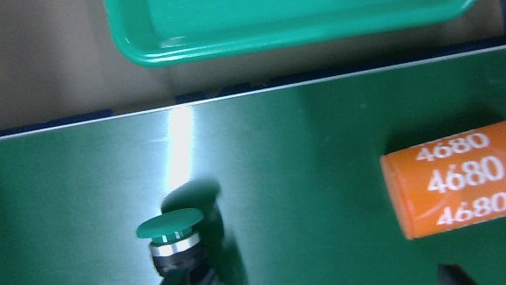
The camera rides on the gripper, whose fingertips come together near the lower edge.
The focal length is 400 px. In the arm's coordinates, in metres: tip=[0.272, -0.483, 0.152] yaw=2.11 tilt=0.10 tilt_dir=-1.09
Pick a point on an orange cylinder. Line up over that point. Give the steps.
Orange cylinder: at (493, 171)
Going straight down, the gripper lands at: (315, 214)
Gap right in the picture ≈ 0.082 m
Gap up in the picture ≈ 0.036 m
Picture right, in the arm's axes = (cos(yaw), sin(yaw)) = (cos(2.11), sin(2.11)) = (-0.513, 0.858)
Picture up, in the arm's axes = (-sin(yaw), cos(yaw)) = (-0.858, -0.513)
Move = gap right × picture right + gap up × picture up = 0.082 × (-0.513, 0.858) + 0.036 × (-0.858, -0.513) = (-0.073, 0.052) m
Target = tip + move = (0.272, -0.483) + (-0.073, 0.052) = (0.199, -0.431) m
Distance to move = √((-0.073)² + 0.052²) = 0.090 m
Lined up before the move (within 0.02 m)? 0.090 ≥ 0.02, so no
